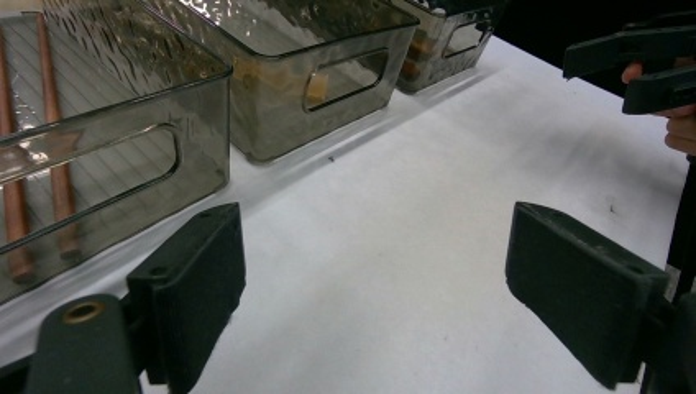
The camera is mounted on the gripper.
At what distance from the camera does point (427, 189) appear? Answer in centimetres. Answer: 25.8 centimetres
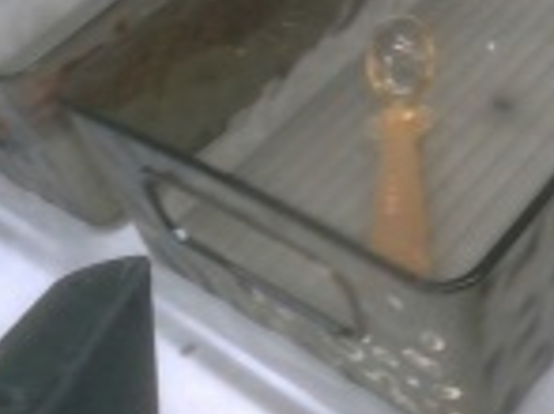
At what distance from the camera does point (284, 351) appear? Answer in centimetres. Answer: 26.5 centimetres
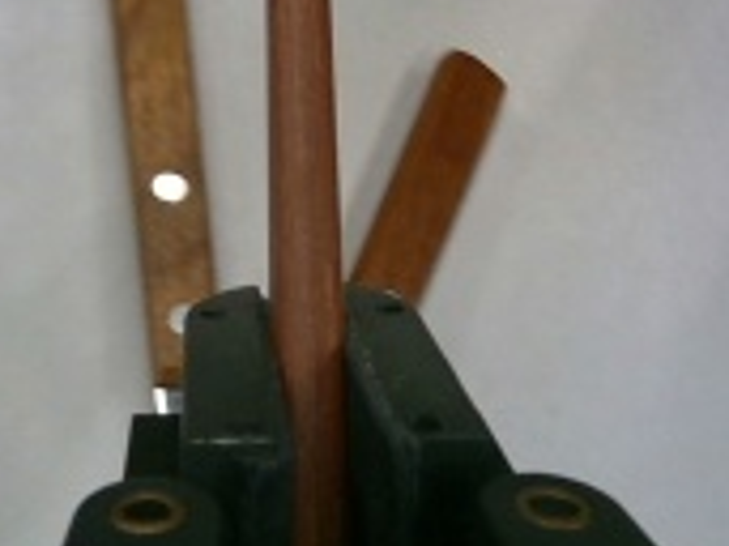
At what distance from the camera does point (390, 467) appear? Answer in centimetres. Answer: 7.8 centimetres
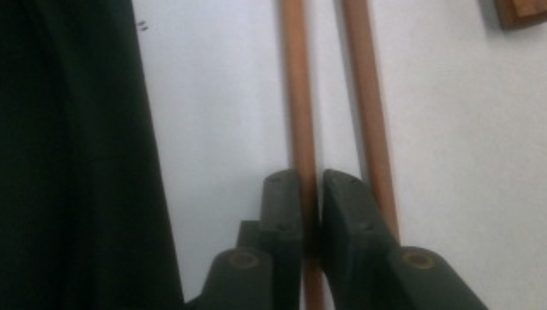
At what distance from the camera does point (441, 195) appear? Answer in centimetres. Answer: 11.0 centimetres
